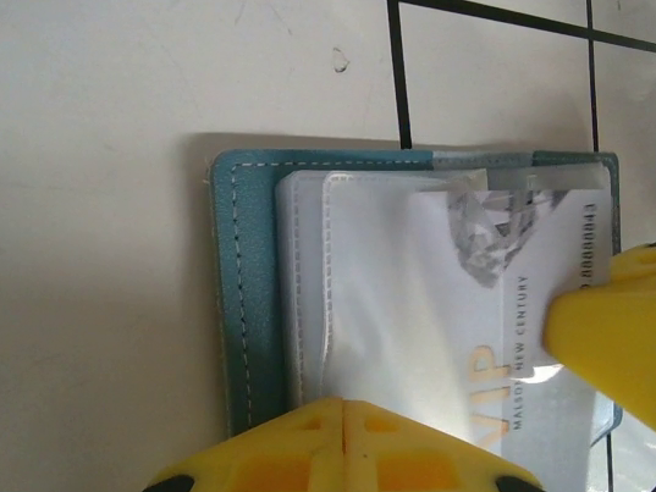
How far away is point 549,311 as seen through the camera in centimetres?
11.7

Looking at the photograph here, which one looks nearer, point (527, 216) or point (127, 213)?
point (127, 213)

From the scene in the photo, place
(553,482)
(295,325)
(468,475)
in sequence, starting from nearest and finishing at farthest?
(468,475)
(295,325)
(553,482)

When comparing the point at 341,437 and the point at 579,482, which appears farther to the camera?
the point at 579,482

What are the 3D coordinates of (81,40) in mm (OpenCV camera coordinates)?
(-39, -32, 76)

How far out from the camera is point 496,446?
0.119 m

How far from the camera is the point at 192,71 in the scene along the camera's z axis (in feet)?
0.286

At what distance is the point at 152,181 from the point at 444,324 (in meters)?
0.067

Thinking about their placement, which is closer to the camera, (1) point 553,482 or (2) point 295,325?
(2) point 295,325

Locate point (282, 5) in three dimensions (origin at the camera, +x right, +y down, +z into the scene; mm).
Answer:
(-9, -49, 98)

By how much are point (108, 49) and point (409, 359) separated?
8.2 centimetres

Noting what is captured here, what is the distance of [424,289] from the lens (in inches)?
4.10

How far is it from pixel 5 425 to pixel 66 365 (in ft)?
0.037

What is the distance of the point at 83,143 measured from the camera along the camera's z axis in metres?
0.077

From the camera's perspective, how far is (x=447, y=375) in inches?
4.31

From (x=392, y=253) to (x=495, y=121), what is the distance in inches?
2.62

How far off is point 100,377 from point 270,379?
0.101 ft

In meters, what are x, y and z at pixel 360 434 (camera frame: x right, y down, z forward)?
(0.005, 0.030, 0.076)

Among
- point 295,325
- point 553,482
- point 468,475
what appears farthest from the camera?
point 553,482

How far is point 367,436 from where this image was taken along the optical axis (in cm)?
7.5

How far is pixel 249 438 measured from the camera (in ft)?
0.244

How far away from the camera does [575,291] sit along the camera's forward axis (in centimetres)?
11.5

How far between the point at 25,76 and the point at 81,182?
0.056ft
